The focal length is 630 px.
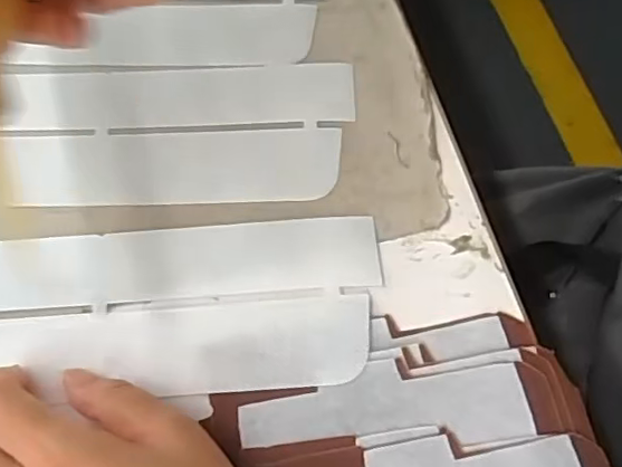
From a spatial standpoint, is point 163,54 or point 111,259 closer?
point 111,259

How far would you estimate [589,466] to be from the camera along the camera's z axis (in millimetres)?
235

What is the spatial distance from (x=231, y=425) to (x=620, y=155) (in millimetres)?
1081

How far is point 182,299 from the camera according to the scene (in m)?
0.25

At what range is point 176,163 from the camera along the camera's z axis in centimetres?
27.9

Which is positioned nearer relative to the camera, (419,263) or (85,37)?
(85,37)

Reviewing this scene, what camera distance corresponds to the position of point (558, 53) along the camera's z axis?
1225mm

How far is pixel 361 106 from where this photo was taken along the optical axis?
0.954ft

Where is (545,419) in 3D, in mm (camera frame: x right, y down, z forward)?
(85, 68, 240)

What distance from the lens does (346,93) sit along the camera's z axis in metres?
0.29

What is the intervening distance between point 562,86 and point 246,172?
1.12 metres

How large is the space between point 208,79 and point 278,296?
0.11 metres

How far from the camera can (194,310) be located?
252 mm

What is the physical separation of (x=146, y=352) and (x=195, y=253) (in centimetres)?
4.5

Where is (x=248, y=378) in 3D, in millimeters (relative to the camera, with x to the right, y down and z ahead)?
(-24, 56, 242)

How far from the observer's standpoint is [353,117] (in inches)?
11.35

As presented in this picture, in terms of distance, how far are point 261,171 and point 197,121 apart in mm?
40

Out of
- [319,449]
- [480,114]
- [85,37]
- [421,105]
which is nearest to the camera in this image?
[85,37]

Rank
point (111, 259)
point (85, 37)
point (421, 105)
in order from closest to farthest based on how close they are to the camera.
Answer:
1. point (85, 37)
2. point (111, 259)
3. point (421, 105)

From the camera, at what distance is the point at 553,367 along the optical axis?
0.25 metres

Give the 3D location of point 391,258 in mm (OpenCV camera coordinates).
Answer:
(33, 10, 267)

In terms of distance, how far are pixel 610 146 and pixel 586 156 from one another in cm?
9.4

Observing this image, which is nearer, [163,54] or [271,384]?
[271,384]
